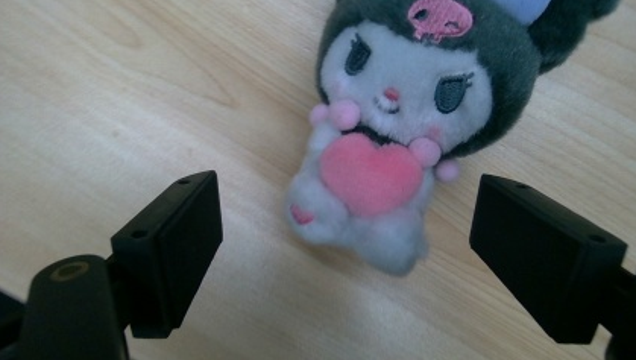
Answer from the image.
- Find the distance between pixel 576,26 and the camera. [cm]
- The camera is 11 centimetres from pixel 576,26.
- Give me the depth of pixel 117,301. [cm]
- It's 6 centimetres away.
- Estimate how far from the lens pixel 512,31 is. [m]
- I'd say 0.09 metres.
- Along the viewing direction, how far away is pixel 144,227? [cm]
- It's 7 centimetres away.
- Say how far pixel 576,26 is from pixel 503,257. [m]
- The distance is about 0.08 metres.
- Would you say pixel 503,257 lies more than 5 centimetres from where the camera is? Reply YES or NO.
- YES
